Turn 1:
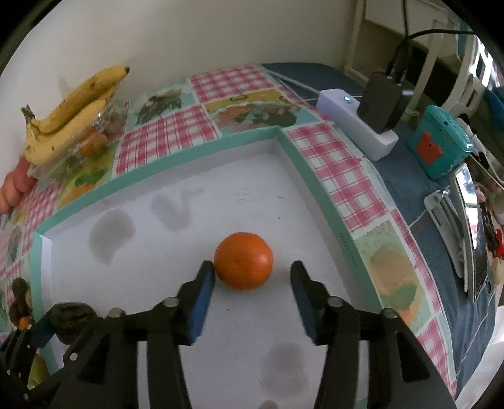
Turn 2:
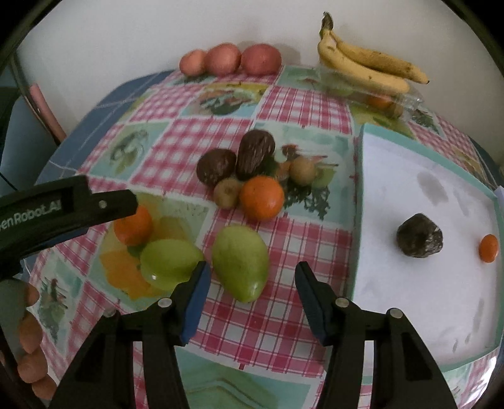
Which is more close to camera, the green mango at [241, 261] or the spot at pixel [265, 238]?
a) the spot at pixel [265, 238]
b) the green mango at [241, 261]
b
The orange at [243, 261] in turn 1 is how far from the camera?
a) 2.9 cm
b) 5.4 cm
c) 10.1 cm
c
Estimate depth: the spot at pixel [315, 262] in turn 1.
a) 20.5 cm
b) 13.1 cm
b
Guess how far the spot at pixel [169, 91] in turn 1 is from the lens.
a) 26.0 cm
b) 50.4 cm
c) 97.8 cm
a
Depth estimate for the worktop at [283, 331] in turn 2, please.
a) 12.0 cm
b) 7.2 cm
a
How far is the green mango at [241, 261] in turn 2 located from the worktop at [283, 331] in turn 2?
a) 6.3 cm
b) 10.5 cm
a
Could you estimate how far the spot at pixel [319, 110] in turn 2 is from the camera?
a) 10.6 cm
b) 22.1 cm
b
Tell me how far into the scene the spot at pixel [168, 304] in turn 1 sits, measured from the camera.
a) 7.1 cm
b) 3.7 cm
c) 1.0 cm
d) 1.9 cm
a
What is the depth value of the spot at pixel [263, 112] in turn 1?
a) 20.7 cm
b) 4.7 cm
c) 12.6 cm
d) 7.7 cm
a
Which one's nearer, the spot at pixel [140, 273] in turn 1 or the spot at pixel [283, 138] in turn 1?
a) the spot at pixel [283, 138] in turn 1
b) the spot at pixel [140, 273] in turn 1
b
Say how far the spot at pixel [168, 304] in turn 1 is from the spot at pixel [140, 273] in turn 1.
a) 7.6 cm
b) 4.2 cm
a
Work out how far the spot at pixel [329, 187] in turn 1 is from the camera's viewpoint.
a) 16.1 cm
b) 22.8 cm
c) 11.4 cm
a
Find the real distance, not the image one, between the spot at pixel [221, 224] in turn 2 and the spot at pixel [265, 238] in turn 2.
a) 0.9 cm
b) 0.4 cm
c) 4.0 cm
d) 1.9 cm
c
